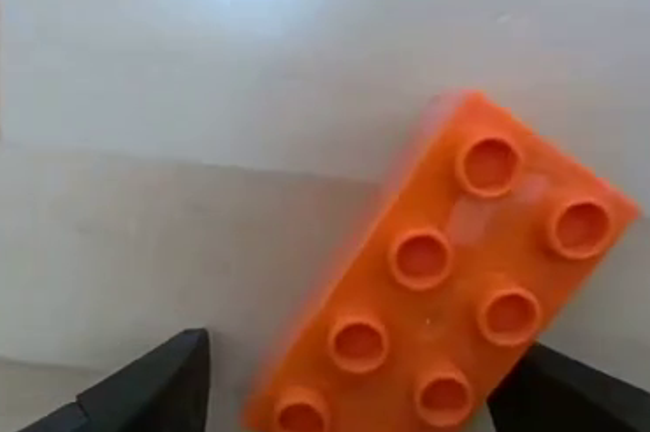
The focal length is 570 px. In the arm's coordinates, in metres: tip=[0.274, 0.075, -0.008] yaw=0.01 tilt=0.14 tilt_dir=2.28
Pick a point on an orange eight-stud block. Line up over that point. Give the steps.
Orange eight-stud block: pixel (438, 297)
Going straight down, the gripper lands at: (346, 356)
Gap right in the image ≈ 0.012 m
Gap up in the image ≈ 0.020 m
Image right, in the arm's axes = (cos(yaw), sin(yaw)) = (cos(0.01), sin(0.01)) = (1.000, 0.010)
Image up, in the arm's axes = (-sin(yaw), cos(yaw)) = (-0.010, 1.000)
Move = gap right × image right + gap up × image up = 0.012 × (1.000, 0.010) + 0.020 × (-0.010, 1.000) = (0.012, 0.020) m
New position = tip + move = (0.274, 0.075) + (0.012, 0.020) = (0.286, 0.095) m
Length of the move = √(0.012² + 0.020²) = 0.023 m
Lined up before the move (within 0.02 m)? 0.023 ≥ 0.02, so no
